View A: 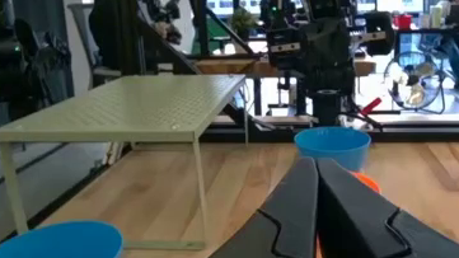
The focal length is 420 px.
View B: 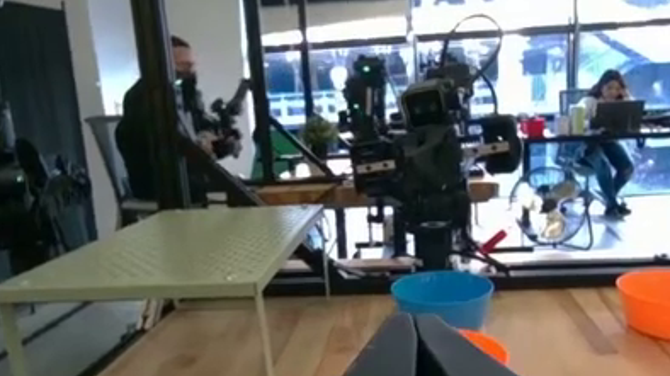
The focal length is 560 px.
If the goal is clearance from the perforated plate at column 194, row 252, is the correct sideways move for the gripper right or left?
right
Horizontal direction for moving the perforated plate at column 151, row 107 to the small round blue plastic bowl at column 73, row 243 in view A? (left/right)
left
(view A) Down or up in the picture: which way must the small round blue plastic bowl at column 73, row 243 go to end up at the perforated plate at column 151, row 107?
up
